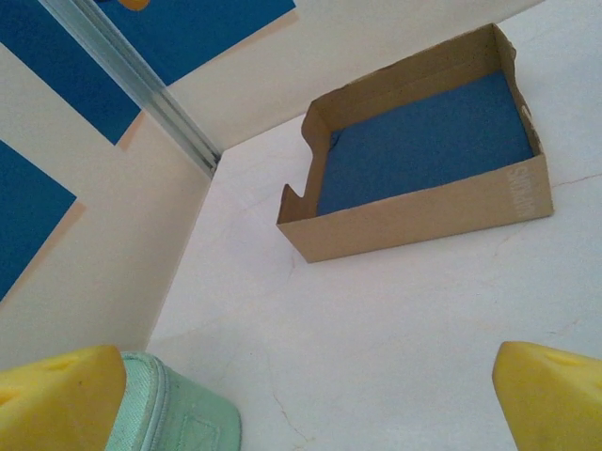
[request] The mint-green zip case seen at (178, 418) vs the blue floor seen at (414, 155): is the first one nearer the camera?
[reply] Yes
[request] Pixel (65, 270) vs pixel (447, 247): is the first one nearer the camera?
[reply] No
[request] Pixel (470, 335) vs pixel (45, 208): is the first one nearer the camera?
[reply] Yes
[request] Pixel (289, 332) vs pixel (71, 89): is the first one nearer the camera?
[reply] Yes
